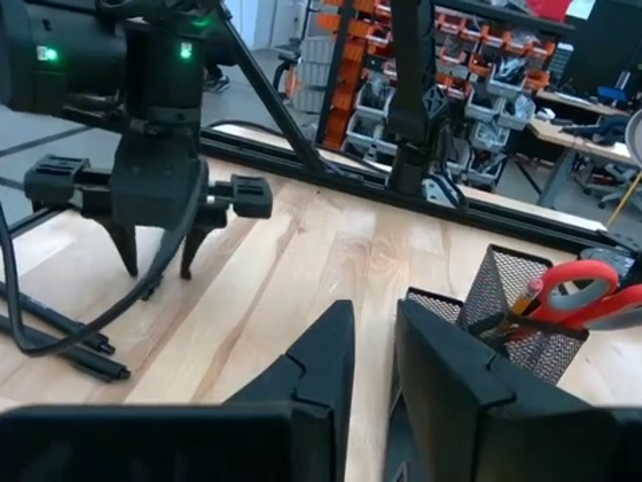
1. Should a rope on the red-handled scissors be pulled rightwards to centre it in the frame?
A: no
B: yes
A
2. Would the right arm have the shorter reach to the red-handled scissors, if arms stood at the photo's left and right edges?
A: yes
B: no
A
